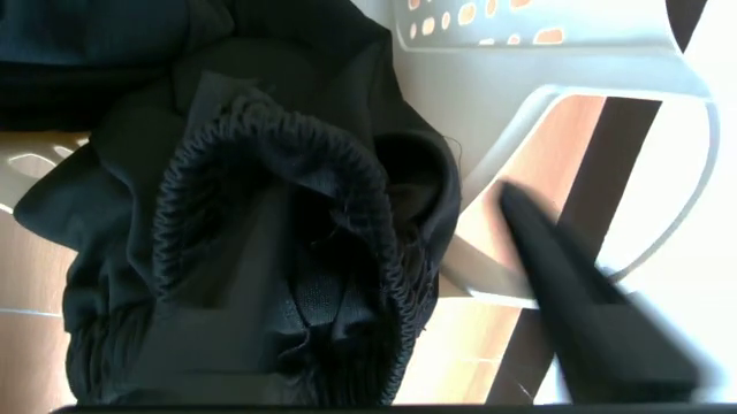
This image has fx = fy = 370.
Q: Depth of the spot at [622, 161] from the viewer?
A: Roughly 552 mm
Q: Can you measure the spot at [297, 305] to the spot at [709, 240]?
A: Roughly 504 mm
Q: Does the spot at [297, 305] lie farther from the camera than the spot at [197, 211]? Reply YES or NO.
A: YES
Q: Which has the lower depth value, the spot at [709, 240] or the spot at [88, 201]?
A: The spot at [88, 201]
Q: the depth at the spot at [682, 116]?
A: Roughly 489 mm
Q: I want to know how far the spot at [107, 182] is from the camera.
A: Roughly 158 mm
Q: Using depth, how far is the spot at [107, 182] from the spot at [622, 161]?
A: Roughly 629 mm
